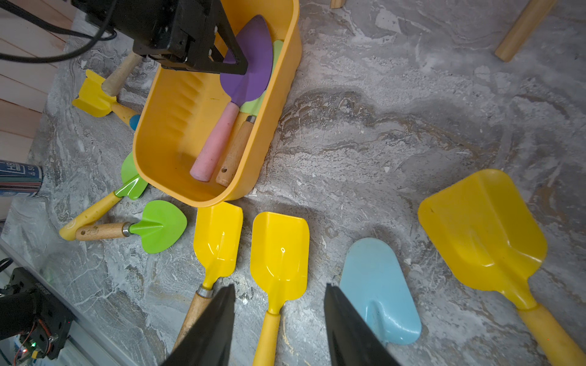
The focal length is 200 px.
How much space is there between your fingertips and the small yellow shovel near <218, 223>, in centimetres? Say it as you would aloud. Nineteen centimetres.
How far are the tips of the gripper jaws from the pink handle near <206, 162>, in centimetres? Say it as you would aloud. Twenty centimetres.
need to line the fingers up with the purple shovel near <245, 87>, which way, left or right? Left.
What's the approach distance from the fingertips to the purple shovel near <245, 87>, in centimetres? Say it as you would aloud. Twenty-four centimetres.
